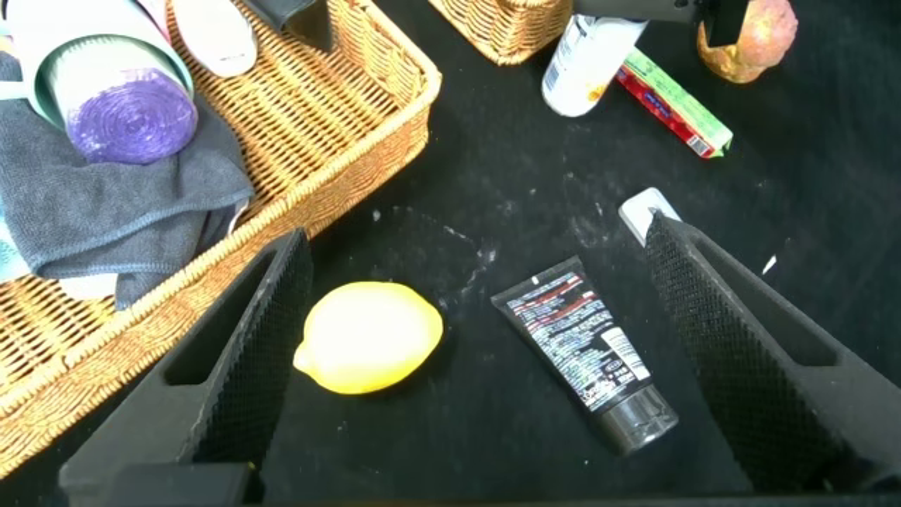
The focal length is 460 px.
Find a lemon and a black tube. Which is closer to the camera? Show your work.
Lemon: at (368, 335), depth ≈ 25.5 cm
Black tube: at (584, 349), depth ≈ 29.4 cm
Depths: 25.5 < 29.4
Closer: lemon
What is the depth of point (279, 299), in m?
0.097
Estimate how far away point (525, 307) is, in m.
0.319
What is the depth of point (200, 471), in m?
0.060
